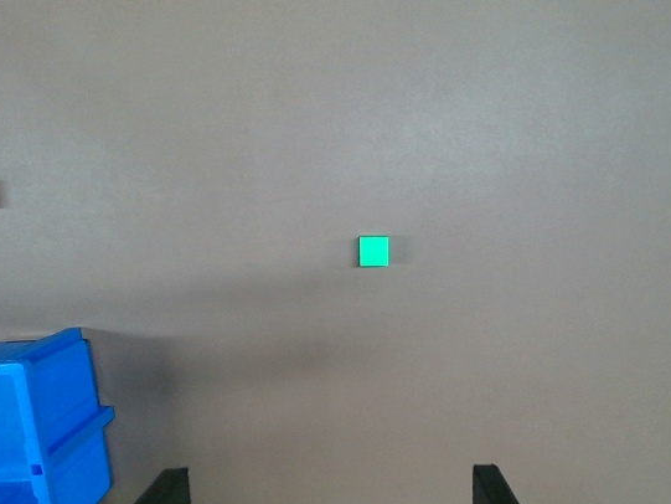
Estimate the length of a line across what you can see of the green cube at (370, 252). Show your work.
Actual size ≈ 3.8 cm
Edges: (359, 252), (390, 252)
Size in the image = 390 - 359 = 31 px
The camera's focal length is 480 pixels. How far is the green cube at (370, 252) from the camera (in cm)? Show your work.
Depth = focal length * actual size / size in the image = 480 * 3.8 / 31 = 58.8 cm
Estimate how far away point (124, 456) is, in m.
0.691
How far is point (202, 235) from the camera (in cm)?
61.7
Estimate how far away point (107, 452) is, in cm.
69.0
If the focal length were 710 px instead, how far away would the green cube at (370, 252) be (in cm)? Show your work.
Depth = focal length * actual size / size in the image = 710 * 3.8 / 31 = 87.0 cm
